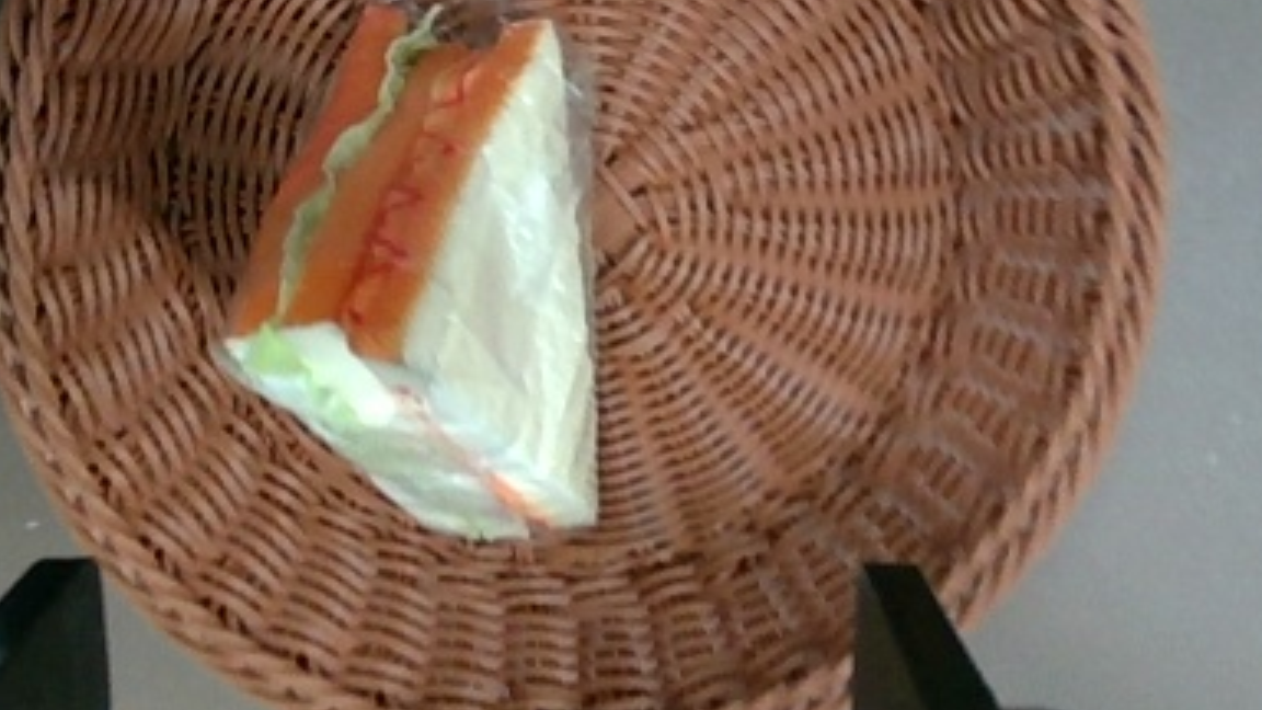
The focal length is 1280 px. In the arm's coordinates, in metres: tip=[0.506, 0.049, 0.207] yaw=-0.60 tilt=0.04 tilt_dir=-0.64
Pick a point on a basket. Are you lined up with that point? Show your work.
Basket: at (908, 60)
Spot straight below the gripper: (500, 346)
Offset right in the image ≈ 0.110 m
Offset up in the image ≈ 0.051 m
Image right, in the arm's axes = (cos(yaw), sin(yaw)) = (cos(-0.60), sin(-0.60)) = (0.825, -0.565)
Image up, in the arm's axes = (-sin(yaw), cos(yaw)) = (0.565, 0.825)
Move = offset right · image right + offset up · image up = 0.110 · (0.825, -0.565) + 0.051 · (0.565, 0.825) = (0.120, -0.020) m
New position = tip + move = (0.506, 0.049) + (0.120, -0.020) = (0.626, 0.029) m
Distance to move = √(0.120² + (-0.020)²) = 0.122 m
Lined up (within 0.02 m)? 0.122 ≥ 0.02, so no
